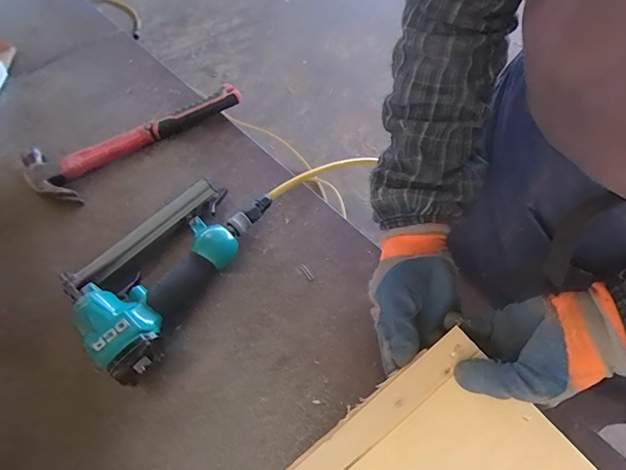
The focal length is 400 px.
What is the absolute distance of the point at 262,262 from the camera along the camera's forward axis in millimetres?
507

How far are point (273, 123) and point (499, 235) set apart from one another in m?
1.31

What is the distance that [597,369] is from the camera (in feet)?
1.05

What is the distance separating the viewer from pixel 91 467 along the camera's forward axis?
0.40 meters

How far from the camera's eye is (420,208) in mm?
399

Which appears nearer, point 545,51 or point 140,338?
point 545,51

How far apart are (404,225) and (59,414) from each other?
16.86 inches

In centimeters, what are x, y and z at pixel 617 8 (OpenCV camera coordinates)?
(17.0, -12.6, 22.2)

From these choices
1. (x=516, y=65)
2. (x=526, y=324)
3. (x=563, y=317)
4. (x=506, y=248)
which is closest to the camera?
(x=563, y=317)

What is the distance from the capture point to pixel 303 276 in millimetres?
492

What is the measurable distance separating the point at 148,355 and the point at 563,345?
0.39m

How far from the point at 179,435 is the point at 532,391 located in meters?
0.34

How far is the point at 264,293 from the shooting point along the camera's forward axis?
483 millimetres

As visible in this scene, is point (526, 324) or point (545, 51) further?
point (526, 324)

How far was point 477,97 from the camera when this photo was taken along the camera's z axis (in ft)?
1.26

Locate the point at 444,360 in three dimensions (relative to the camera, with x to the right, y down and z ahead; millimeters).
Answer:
(123, 118, 373)

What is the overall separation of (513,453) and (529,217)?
0.23m

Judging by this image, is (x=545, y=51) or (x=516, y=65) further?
(x=516, y=65)

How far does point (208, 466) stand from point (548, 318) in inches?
13.78

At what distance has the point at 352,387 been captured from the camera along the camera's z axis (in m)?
0.42

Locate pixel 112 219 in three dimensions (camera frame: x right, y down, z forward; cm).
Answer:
(-28.0, -2.1, 55.7)

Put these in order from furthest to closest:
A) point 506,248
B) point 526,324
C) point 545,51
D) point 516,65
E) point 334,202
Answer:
point 334,202, point 506,248, point 516,65, point 526,324, point 545,51

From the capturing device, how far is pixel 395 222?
418 mm
